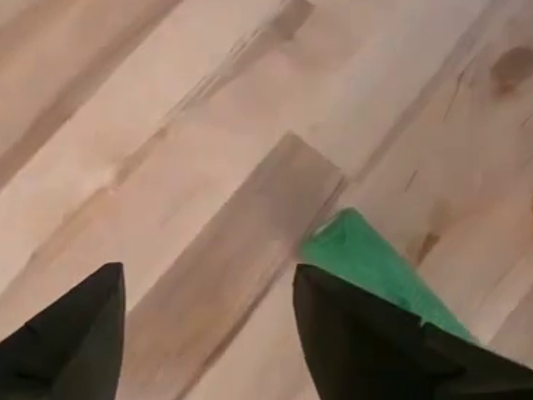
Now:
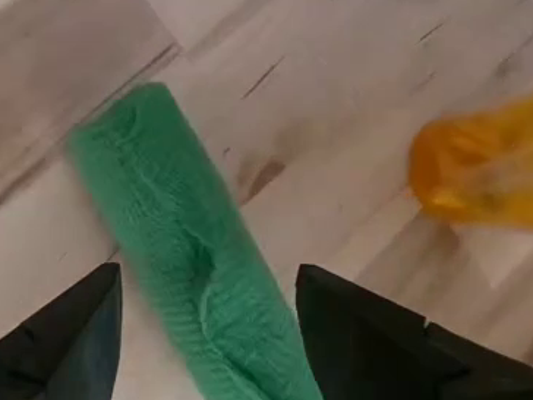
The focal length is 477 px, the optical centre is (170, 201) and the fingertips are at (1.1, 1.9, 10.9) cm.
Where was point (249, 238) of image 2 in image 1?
[428, 288]
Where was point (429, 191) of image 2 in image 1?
out of view
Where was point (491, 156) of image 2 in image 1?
out of view
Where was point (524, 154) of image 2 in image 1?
out of view
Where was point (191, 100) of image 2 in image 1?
[366, 208]
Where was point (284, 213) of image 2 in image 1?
[449, 268]
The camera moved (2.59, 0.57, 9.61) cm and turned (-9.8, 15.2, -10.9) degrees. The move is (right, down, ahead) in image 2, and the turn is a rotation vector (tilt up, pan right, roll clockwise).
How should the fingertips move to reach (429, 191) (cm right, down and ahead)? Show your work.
Match in image 1: out of view, so can't triangulate
Depth by eye ≈ 15.8 cm
Right of the camera = (x - centre x) × depth / focal length = (429 - 170) × 15.8 / 477 = 8.6 cm
Down from the camera = (y - centre y) × depth / focal length = (191 - 201) × 15.8 / 477 = -0.3 cm
From the fingertips = (right, down, depth) - fingertips = (8.6, -0.3, 15.8) - (1.1, 1.9, 10.9) = (7.5, -2.2, 4.9) cm
Between the fingers? no
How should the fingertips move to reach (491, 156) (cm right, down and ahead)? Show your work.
Match in image 1: out of view, so can't triangulate
Depth by eye ≈ 13.5 cm
Right of the camera = (x - centre x) × depth / focal length = (491 - 170) × 13.5 / 477 = 9.1 cm
Down from the camera = (y - centre y) × depth / focal length = (156 - 201) × 13.5 / 477 = -1.3 cm
From the fingertips = (right, down, depth) - fingertips = (9.1, -1.3, 13.5) - (1.1, 1.9, 10.9) = (8.0, -3.2, 2.6) cm
Between the fingers? no
